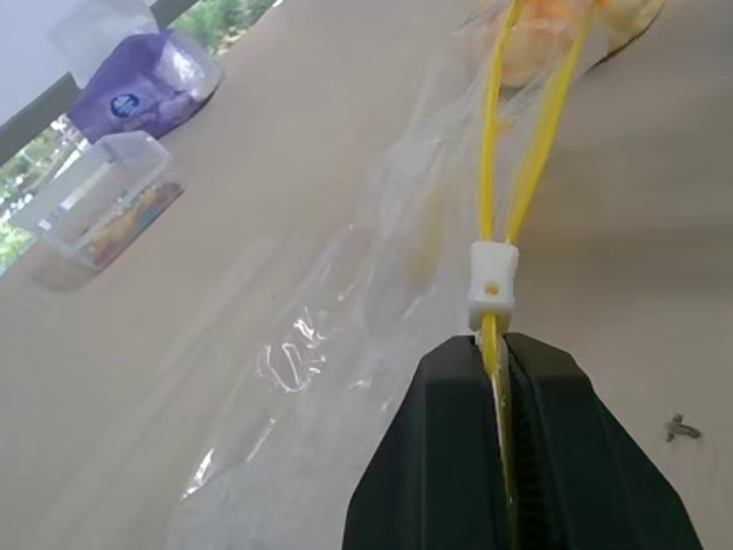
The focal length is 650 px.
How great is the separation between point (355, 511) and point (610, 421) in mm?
30

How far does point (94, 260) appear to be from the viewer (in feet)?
1.36

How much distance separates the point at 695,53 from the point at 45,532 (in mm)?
283

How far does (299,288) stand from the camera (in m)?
0.25

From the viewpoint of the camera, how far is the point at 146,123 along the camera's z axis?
0.52m

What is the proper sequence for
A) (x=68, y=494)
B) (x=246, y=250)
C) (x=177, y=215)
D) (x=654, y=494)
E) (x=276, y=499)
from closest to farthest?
(x=654, y=494), (x=276, y=499), (x=68, y=494), (x=246, y=250), (x=177, y=215)

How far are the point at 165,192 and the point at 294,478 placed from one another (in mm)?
295

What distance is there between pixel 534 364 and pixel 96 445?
22.1cm

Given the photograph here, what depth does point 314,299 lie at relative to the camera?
0.24 m

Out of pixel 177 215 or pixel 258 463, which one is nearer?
pixel 258 463

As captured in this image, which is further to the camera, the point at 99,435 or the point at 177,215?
the point at 177,215

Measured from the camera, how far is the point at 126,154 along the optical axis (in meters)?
0.47

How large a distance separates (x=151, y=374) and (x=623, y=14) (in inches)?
9.13

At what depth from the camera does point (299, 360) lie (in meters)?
0.21

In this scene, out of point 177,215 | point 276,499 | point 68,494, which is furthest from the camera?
point 177,215

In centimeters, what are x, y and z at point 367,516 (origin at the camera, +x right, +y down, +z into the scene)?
(0.0, 2.5, 6.6)

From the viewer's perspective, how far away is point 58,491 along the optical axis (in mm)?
246

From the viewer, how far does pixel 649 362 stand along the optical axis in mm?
148

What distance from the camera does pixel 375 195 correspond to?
259 millimetres

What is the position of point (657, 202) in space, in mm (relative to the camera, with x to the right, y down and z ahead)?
(84, -21, 183)

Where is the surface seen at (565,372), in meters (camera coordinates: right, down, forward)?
(0.024, 0.012, 0.078)

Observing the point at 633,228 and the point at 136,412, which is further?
the point at 136,412

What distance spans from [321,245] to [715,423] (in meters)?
0.17
